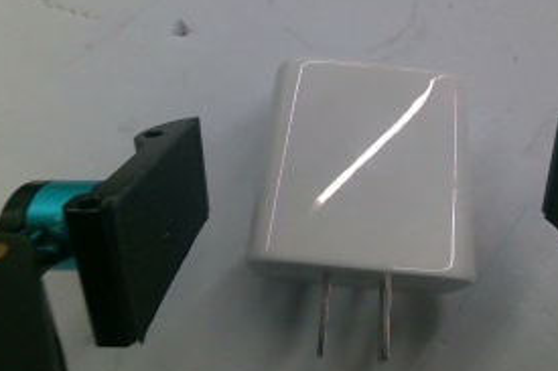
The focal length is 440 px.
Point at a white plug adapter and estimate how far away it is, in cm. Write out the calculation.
Position in the image: (362, 173)
Edges: (260, 202), (468, 218)
Span in pixels = sqrt((468 - 260)**2 + (218 - 202)**2) = 209 px
True span ~ 4.3 cm
Depth = focal length * true span / span in pixels = 440 * 4.3 / 209 = 9.1 cm
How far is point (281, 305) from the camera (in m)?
0.10
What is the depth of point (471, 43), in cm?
14.5
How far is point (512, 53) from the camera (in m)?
0.14
